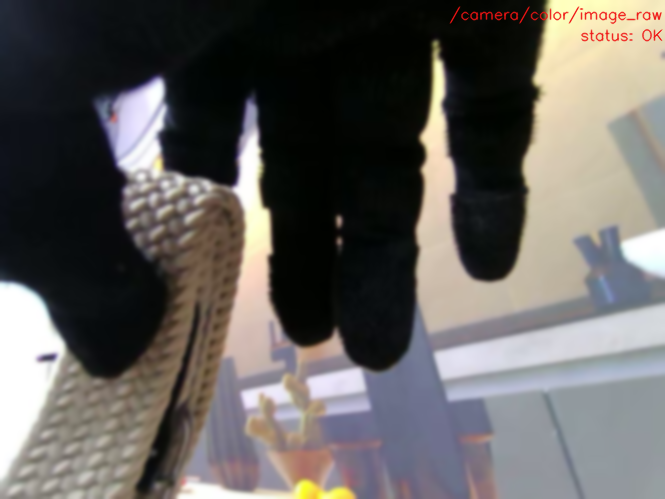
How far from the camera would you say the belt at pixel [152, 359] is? 3.6 inches
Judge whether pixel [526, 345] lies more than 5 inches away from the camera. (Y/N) Y
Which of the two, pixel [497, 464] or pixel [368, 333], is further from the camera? pixel [497, 464]
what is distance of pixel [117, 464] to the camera 3.6 inches
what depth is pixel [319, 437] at 17.5 inches
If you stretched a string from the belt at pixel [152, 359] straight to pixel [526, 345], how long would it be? 12.0 inches
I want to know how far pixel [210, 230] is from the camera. 3.8 inches
